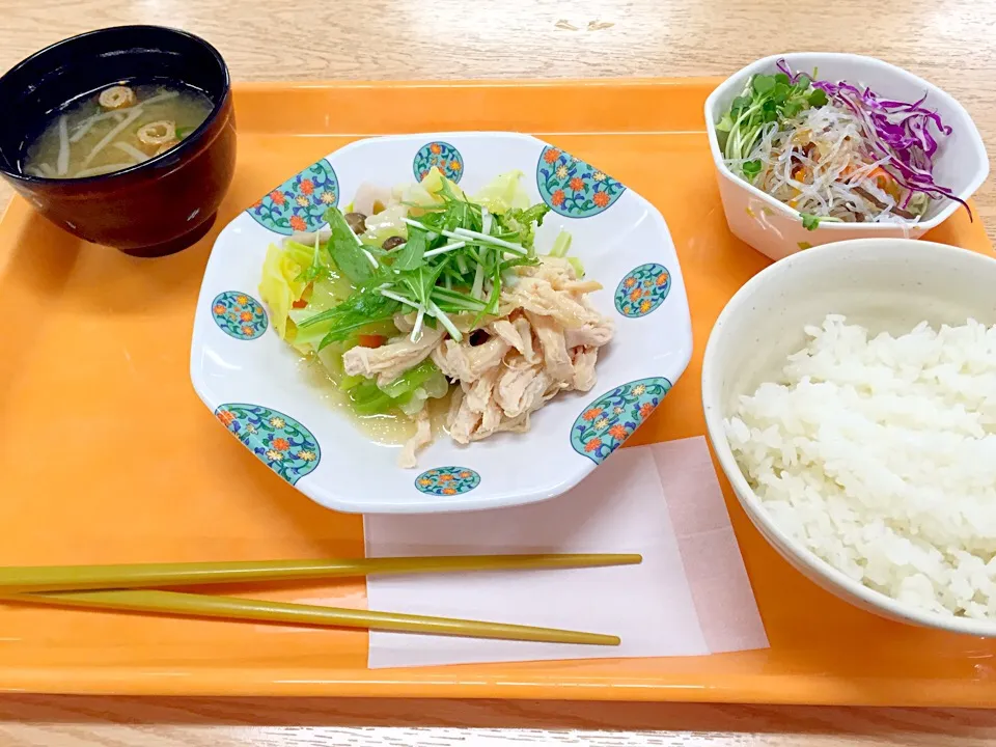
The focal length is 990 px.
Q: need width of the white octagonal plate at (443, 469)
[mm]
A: The white octagonal plate at (443, 469): about 182 mm.
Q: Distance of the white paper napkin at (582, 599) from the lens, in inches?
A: Depth: 13.0 in.
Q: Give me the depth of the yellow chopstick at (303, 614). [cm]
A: Depth: 32.2 cm.
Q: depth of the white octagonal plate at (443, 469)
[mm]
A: The white octagonal plate at (443, 469) sits about 344 mm away.
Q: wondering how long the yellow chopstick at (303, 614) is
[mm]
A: It measures roughly 202 mm.
